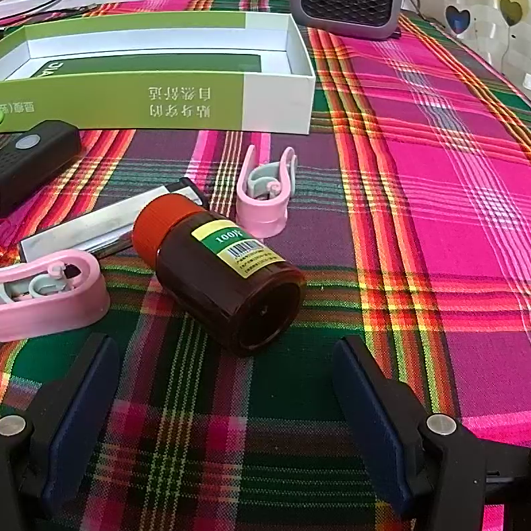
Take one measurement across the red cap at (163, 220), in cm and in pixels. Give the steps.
Actual size ≈ 2.5 cm
Opposite edges: (136, 252), (184, 197)
Size in pixels = √((184 - 136)² + (252 - 197)²) = 73 px
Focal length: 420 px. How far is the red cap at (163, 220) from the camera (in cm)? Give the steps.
Depth = focal length × actual size / size in pixels = 420 × 2.5 / 73 = 14.4 cm
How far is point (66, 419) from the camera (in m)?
0.077
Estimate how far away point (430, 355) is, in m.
0.122
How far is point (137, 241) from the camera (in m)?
0.139
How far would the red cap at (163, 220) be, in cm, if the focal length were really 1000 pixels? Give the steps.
Depth = focal length × actual size / size in pixels = 1000 × 2.5 / 73 = 34.2 cm
